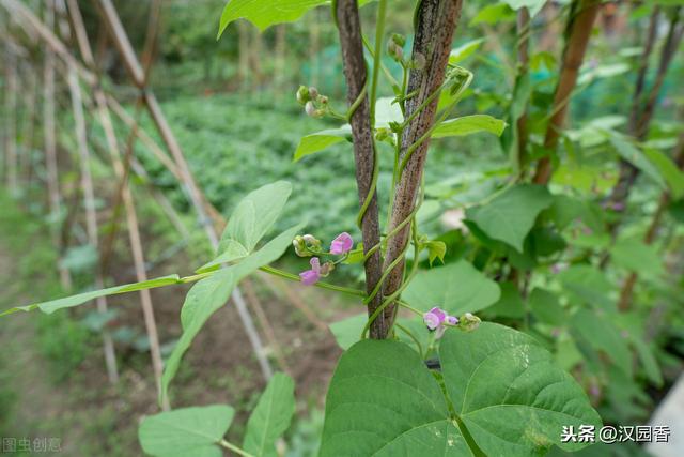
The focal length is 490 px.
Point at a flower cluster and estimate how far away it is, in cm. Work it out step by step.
Pixel: (315, 249)
Edge pixels: (299, 273), (351, 237)
Size in pixels = √((351 − 299)² + (273 − 237)²) = 63 px
Physical size ≈ 3.3 cm
Distance = focal length × physical size ÷ size in pixels = 490 × 3.3 ÷ 63 = 25.7 cm
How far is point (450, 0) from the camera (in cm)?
22.8
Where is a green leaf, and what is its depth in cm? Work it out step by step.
Pixel: (217, 296)
Edge pixels: (161, 397), (300, 224)
Size in pixels = √((300 − 161)² + (397 − 224)²) = 222 px
Physical size ≈ 8.8 cm
Distance = focal length × physical size ÷ size in pixels = 490 × 8.8 ÷ 222 = 19.4 cm
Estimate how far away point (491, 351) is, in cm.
26.4
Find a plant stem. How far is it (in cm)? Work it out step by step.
Pixel: (316, 285)
Edge pixels: (259, 269), (364, 295)
Size in pixels = √((364 − 259)² + (295 − 269)²) = 108 px
Physical size ≈ 5.6 cm
Distance = focal length × physical size ÷ size in pixels = 490 × 5.6 ÷ 108 = 25.4 cm
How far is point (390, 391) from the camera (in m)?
0.242
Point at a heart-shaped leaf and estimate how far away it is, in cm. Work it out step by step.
Pixel: (452, 289)
Edge pixels: (404, 291), (498, 289)
Size in pixels = √((498 − 404)² + (291 − 289)²) = 94 px
Physical size ≈ 7.0 cm
Distance = focal length × physical size ÷ size in pixels = 490 × 7.0 ÷ 94 = 36.5 cm
